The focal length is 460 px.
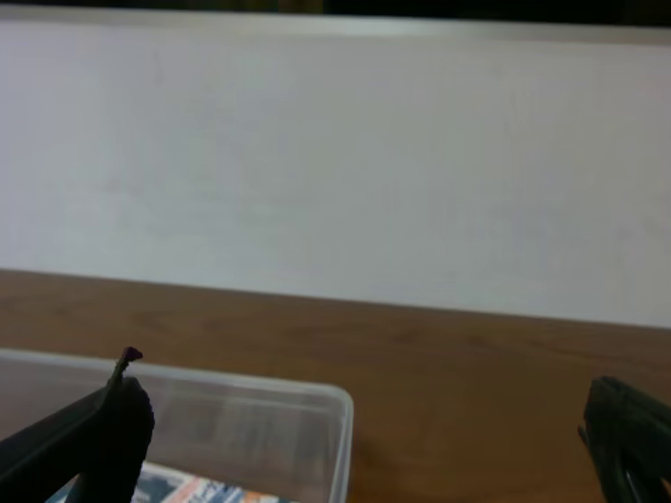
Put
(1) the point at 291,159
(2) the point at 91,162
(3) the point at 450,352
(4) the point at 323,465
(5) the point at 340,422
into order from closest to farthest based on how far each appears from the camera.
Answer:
1. (5) the point at 340,422
2. (4) the point at 323,465
3. (3) the point at 450,352
4. (1) the point at 291,159
5. (2) the point at 91,162

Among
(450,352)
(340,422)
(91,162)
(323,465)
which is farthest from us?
(91,162)

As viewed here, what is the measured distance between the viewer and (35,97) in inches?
24.02

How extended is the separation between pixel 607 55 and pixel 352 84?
0.30m

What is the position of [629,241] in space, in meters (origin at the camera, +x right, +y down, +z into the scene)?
(0.378, -0.013, 0.555)

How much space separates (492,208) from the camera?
0.57 metres

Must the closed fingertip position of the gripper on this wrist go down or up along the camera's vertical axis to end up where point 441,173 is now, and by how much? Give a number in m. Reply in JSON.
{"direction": "up", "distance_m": 0.132}

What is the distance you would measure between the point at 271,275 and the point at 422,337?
221 millimetres

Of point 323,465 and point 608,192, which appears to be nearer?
point 323,465

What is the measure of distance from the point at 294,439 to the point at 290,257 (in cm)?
33.0

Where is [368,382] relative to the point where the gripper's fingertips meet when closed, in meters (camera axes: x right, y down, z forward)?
(0.029, 0.100, 0.373)

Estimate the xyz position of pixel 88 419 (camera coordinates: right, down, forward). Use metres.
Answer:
(-0.042, 0.029, 0.079)

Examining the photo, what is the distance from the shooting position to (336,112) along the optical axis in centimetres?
55.7

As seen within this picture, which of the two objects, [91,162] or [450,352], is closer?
[450,352]

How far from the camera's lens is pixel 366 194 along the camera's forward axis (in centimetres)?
58.0

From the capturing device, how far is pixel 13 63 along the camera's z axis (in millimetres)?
603

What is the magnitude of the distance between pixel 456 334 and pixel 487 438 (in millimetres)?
178

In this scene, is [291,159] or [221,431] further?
[291,159]

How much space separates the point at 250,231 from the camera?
0.61 m

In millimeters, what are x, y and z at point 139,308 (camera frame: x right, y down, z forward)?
(-250, 72, 595)

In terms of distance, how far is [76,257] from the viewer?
0.67m

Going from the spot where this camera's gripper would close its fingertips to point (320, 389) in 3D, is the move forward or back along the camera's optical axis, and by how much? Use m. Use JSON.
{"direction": "forward", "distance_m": 0.200}

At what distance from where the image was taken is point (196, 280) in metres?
0.65

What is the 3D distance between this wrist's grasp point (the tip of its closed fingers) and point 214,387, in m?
0.24

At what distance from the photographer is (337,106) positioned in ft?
1.82

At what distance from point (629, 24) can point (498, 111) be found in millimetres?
187

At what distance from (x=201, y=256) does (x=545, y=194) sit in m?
0.46
